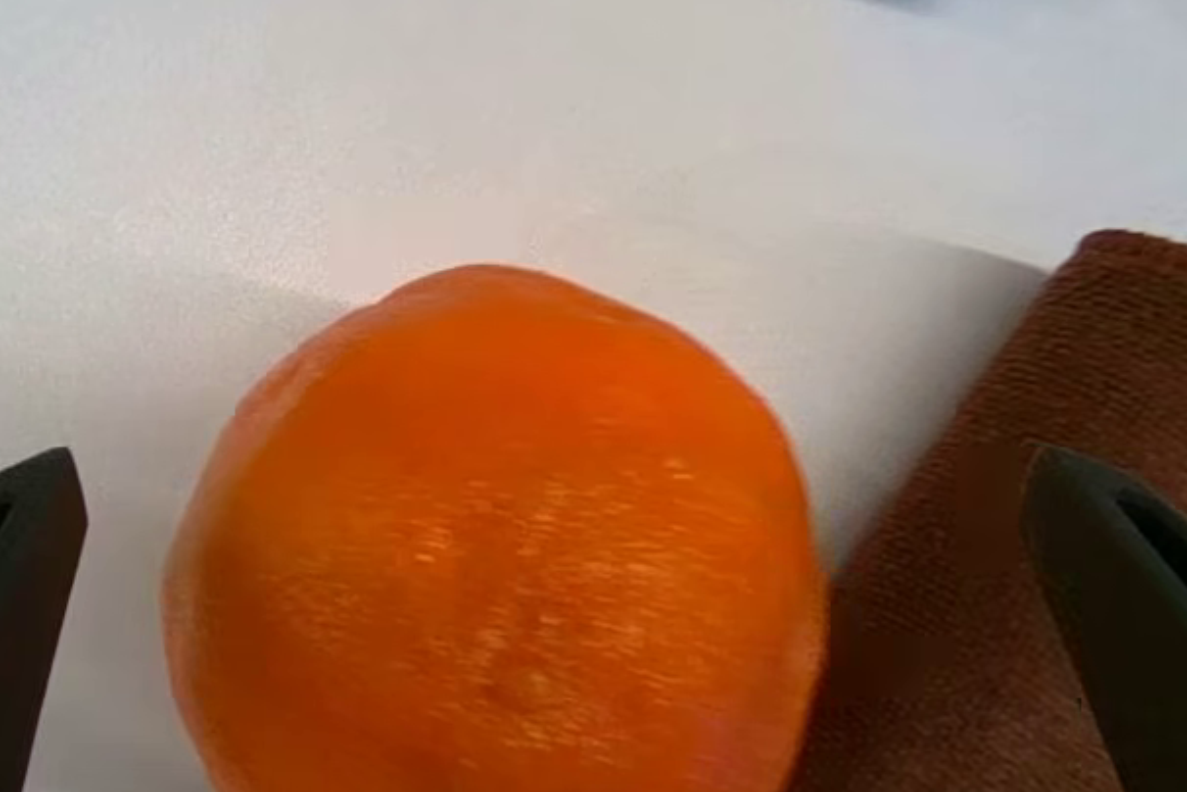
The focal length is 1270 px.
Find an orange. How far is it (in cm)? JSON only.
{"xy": [494, 606], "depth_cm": 11.3}
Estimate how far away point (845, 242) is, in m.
0.19
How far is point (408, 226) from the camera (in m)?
0.18
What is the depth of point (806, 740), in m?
0.16
